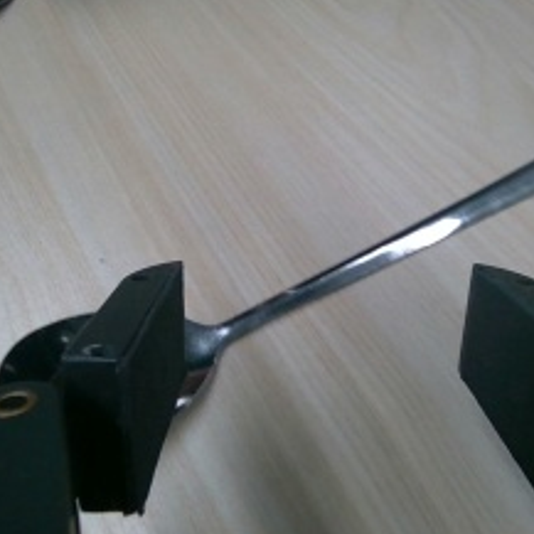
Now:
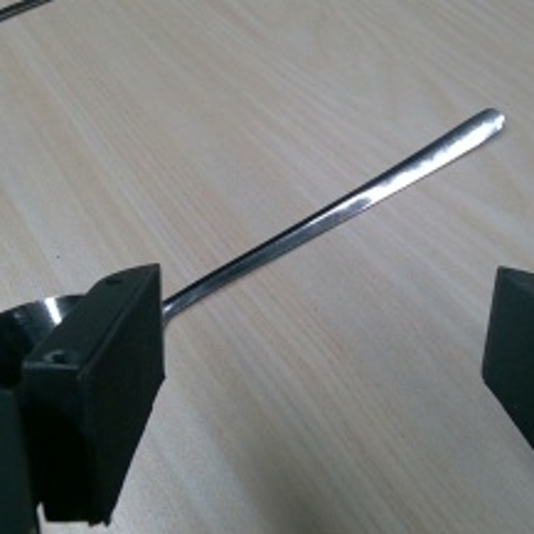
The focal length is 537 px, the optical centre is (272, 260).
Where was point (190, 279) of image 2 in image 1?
[251, 301]
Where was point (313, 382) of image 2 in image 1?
[387, 435]
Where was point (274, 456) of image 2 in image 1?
[340, 519]
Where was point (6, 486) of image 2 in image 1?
on the gripper
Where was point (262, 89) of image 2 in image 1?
[336, 82]
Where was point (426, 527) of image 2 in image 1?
out of view
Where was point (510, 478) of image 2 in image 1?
out of view
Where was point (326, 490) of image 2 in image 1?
out of view
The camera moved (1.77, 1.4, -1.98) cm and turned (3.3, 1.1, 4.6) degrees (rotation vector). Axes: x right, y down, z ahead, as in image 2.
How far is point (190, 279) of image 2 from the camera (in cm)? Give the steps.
Match in image 1: (251, 301)
Lens distortion: small
Without the rotation = (251, 301) rotated by (-3.3, -1.1, -4.6) degrees = (245, 334)
Disparity in x = 245 - 190 = 55 px
Pixels from centre = 245 - 272 = -27 px
Depth = (focal length * move right - pixels from centre * move ahead) / disparity = (537 * 1.77 - (-27) * (-1.98)) / 55 = (950.49 - 53.46) / 55 = 897.03 / 55 = 16.3 cm
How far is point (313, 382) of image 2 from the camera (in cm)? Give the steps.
Match in image 1: (387, 435)
Lens distortion: small
Without the rotation = (387, 435) rotated by (-3.3, -1.1, -4.6) degrees = (394, 459)
Disparity in x = 394 - 313 = 81 px
Pixels from centre = 394 - 272 = 122 px
Depth = (focal length * move right - pixels from centre * move ahead) / disparity = (537 * 1.77 - 122 * (-1.98)) / 81 = (950.49 - (-241.56)) / 81 = 1192.05 / 81 = 14.7 cm
